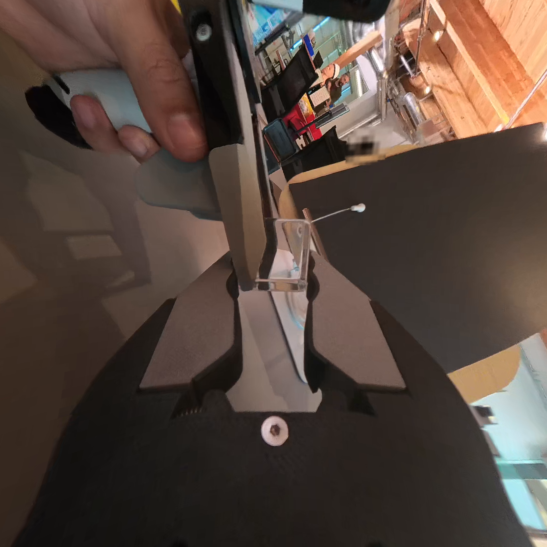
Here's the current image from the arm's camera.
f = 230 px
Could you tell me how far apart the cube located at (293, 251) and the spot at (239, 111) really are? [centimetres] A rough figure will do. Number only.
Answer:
6
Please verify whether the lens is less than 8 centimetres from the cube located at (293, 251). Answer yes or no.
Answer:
no
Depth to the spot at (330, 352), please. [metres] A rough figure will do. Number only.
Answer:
0.07
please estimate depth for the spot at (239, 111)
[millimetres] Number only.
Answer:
88
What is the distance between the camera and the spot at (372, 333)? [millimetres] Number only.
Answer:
78
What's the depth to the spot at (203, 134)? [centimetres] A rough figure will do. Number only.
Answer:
10
